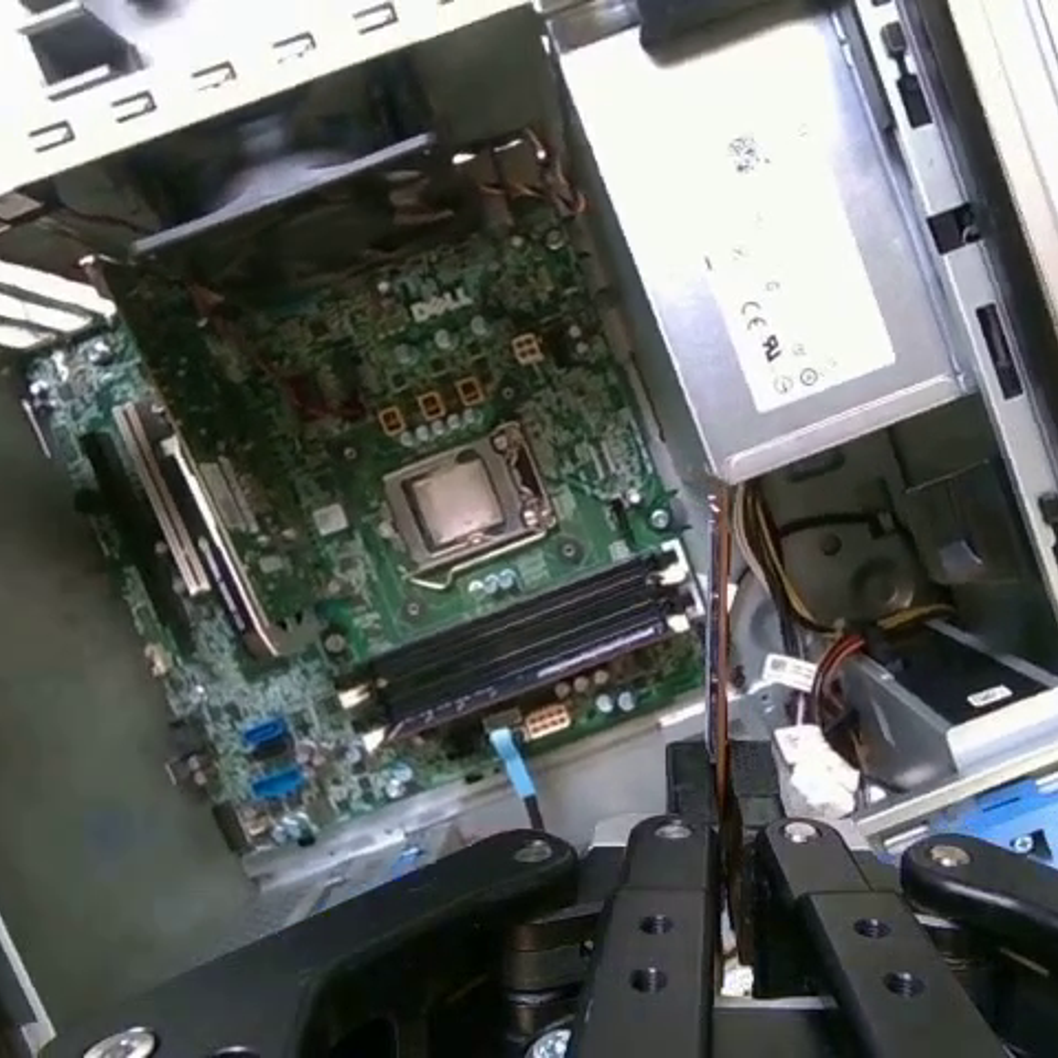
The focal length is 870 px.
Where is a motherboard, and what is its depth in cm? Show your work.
Location: (375, 497)
Opposite edges: (119, 588), (633, 397)
Span in the image = sqrt((633 - 119)^2 + (588 - 397)^2) = 548 px
Real span ≈ 24.7 cm
Distance from the camera = focal length * real span / span in the image = 870 * 24.7 / 548 = 39.2 cm
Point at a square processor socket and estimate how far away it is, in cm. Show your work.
Location: (474, 501)
Opposite edges: (402, 536), (541, 479)
Span in the image = sqrt((541 - 402)^2 + (536 - 479)^2) = 150 px
Real span ≈ 6.6 cm
Distance from the camera = focal length * real span / span in the image = 870 * 6.6 / 150 = 38.3 cm
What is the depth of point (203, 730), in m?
0.392
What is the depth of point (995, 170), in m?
0.234
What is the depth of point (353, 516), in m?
0.389
